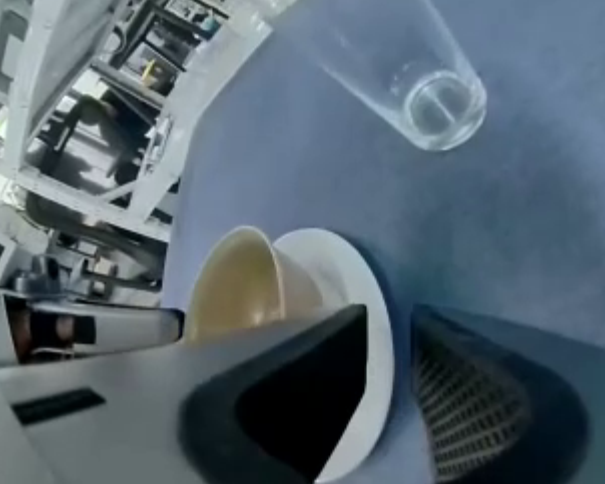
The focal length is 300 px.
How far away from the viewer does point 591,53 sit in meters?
0.083

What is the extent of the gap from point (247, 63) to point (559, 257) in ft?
1.794

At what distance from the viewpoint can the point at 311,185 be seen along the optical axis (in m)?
0.237

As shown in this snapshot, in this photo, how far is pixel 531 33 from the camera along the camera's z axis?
0.110 metres

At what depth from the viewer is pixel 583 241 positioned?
0.087 m

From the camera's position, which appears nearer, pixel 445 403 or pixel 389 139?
pixel 445 403

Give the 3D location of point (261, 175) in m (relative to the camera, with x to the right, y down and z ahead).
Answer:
(-0.043, -0.066, 0.307)

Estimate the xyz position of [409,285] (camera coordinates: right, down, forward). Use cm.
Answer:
(5.3, 2.3, 15.0)

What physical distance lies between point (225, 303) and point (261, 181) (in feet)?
0.429

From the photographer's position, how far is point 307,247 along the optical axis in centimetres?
20.8

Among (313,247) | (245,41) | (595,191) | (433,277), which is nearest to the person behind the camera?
(595,191)

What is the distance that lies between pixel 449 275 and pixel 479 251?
0.061 feet

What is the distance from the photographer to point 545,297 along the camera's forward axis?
3.82 inches

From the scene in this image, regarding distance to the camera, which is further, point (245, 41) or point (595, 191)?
point (245, 41)

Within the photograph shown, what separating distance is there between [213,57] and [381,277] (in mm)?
861

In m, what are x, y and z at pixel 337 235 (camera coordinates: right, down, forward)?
(0.021, -0.004, 0.189)

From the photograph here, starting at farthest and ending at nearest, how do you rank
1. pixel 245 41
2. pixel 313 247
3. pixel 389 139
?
pixel 245 41
pixel 313 247
pixel 389 139

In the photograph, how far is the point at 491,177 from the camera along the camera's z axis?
0.404 feet

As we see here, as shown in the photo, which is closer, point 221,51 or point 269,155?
point 269,155

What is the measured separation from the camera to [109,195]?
2.877 feet

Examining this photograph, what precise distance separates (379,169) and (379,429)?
0.479 ft

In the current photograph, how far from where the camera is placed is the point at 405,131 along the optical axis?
152mm

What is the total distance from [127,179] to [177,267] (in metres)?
1.024
